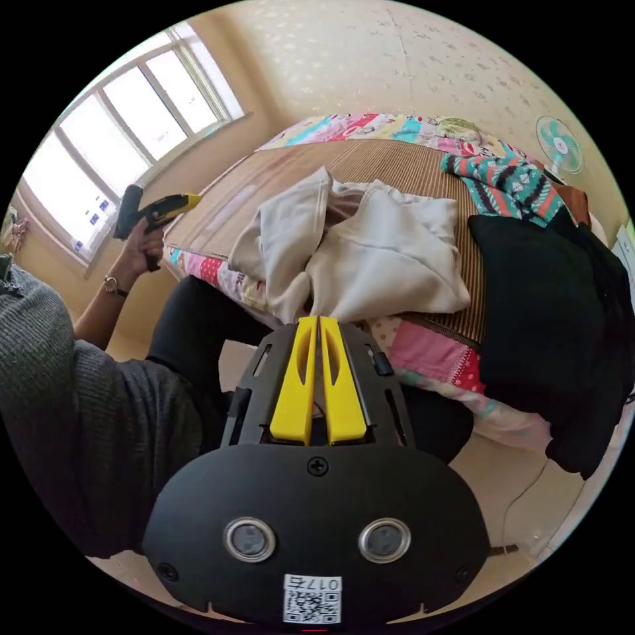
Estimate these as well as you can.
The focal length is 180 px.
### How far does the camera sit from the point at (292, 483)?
0.040 m

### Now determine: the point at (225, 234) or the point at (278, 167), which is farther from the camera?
the point at (278, 167)

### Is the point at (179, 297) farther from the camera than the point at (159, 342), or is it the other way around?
the point at (179, 297)

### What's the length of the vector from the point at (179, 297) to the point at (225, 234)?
0.278 m

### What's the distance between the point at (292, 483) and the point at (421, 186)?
0.735 m

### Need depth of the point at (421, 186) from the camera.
0.453 m

